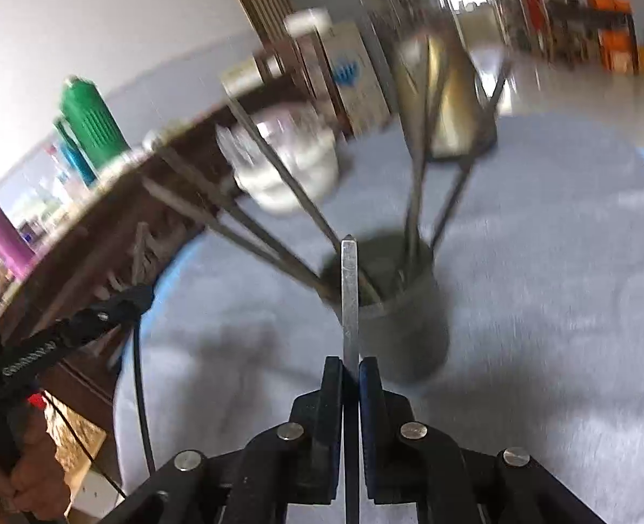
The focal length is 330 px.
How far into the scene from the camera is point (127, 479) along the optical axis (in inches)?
10.56

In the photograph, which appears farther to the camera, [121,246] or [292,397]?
[121,246]

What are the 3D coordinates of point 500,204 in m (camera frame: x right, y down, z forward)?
(0.213, -0.071, 0.356)

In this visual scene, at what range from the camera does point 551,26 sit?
243.4 centimetres

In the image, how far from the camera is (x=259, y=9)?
2064 mm

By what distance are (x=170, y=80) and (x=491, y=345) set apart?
79.08 inches

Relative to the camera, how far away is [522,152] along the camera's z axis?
42.4 cm

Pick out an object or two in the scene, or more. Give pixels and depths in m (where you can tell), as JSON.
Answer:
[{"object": "utensil cup", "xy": [406, 324]}, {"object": "bench", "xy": [585, 329], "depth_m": 0.201}]

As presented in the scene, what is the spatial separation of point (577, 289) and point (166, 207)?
0.670 meters

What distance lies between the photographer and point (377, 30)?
231.1 centimetres

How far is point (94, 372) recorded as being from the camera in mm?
478

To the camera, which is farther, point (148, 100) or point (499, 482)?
point (148, 100)

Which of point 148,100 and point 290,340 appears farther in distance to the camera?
point 148,100

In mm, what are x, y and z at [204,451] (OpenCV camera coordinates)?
(-116, 179, 268)

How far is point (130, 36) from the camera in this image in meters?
1.282

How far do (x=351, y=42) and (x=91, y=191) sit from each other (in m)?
2.113

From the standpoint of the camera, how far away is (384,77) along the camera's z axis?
245.2 cm

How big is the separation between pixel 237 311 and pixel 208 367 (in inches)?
3.27
